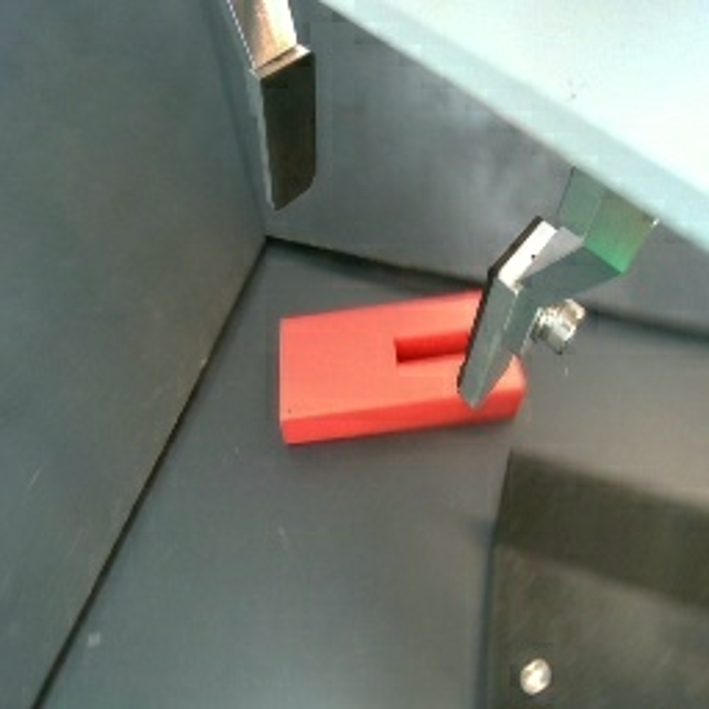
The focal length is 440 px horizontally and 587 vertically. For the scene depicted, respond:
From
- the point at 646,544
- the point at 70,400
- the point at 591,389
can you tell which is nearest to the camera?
the point at 646,544

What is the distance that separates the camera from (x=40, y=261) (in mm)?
245

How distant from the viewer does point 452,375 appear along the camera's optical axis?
0.882ft

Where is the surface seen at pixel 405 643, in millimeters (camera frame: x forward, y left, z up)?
(221, -31, -110)

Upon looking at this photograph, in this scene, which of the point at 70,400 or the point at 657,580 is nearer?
the point at 657,580

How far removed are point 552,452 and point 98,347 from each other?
11.04 inches

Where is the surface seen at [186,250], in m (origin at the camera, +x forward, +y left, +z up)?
(0.311, 0.114, 0.058)

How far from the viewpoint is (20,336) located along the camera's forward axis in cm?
23.3

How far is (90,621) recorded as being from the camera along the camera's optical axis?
235 millimetres

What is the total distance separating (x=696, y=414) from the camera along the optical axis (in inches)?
10.69

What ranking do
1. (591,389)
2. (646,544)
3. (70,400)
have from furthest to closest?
(591,389) → (70,400) → (646,544)

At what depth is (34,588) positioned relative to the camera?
21.9 centimetres

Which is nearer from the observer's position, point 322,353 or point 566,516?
point 566,516

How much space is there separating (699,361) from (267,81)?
30.9 cm

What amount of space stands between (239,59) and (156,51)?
0.066 meters

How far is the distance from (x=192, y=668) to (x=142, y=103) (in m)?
0.277

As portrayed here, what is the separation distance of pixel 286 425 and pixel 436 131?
0.198 metres

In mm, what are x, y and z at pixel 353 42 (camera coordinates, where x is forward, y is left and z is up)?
(332, -5, 182)

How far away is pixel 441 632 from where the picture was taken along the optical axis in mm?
222

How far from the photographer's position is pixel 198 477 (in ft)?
0.895

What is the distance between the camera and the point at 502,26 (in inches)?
2.63

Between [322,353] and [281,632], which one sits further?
[322,353]
